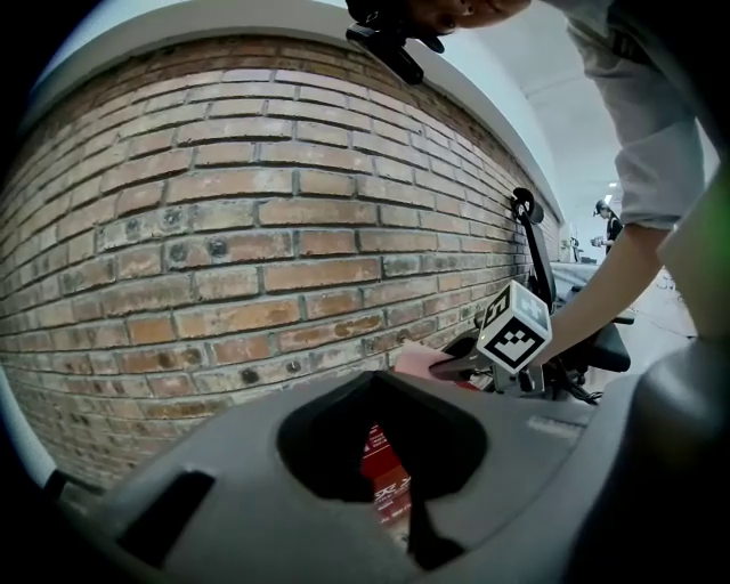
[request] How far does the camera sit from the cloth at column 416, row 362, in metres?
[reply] Roughly 0.285 metres.
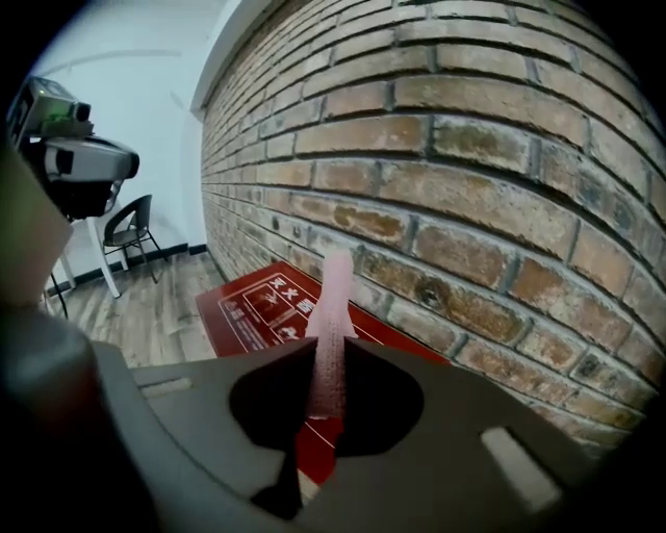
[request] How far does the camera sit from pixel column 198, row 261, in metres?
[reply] Roughly 1.262 metres.
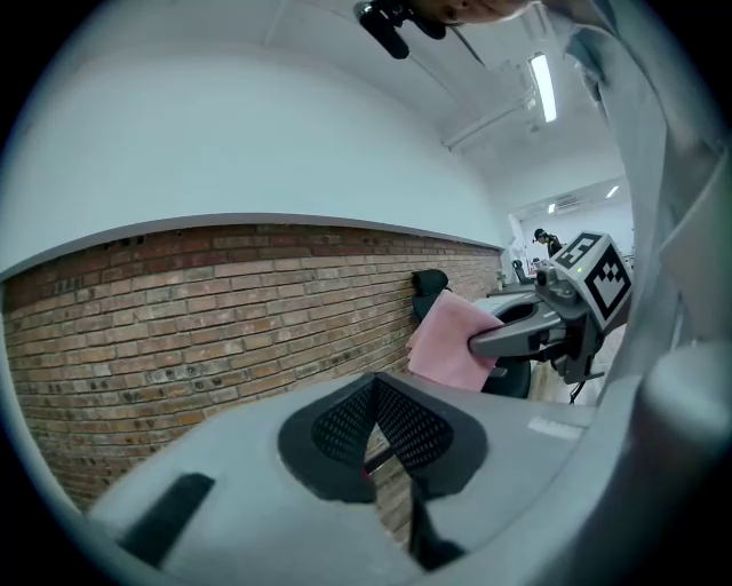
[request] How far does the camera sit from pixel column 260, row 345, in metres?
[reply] Roughly 0.605 metres.
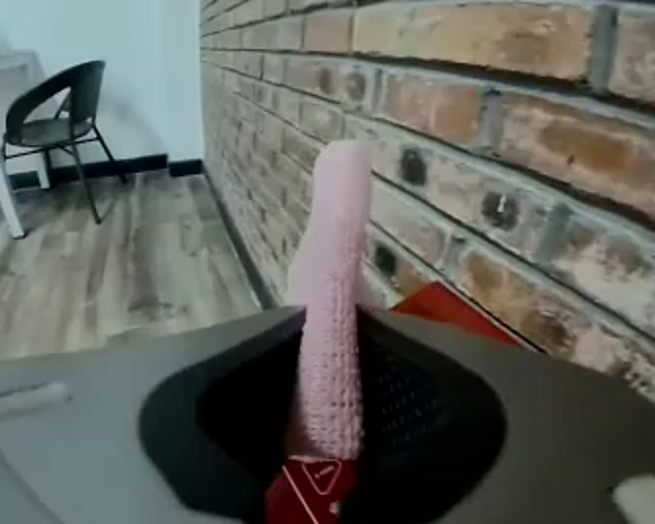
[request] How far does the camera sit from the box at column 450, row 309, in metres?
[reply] Roughly 0.213 metres.
